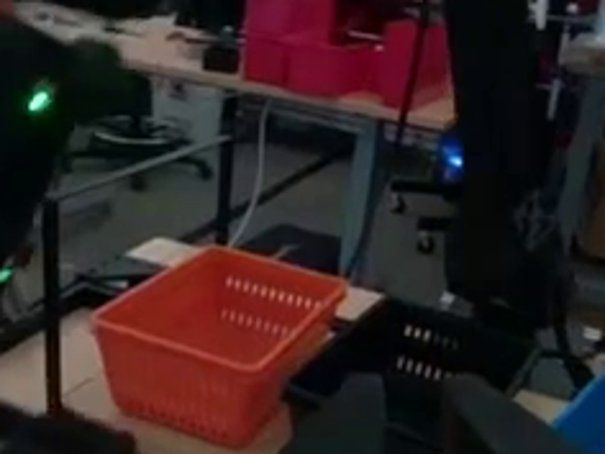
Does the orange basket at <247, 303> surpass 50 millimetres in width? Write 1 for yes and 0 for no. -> 1
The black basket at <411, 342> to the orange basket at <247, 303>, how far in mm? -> It's about 125 millimetres.
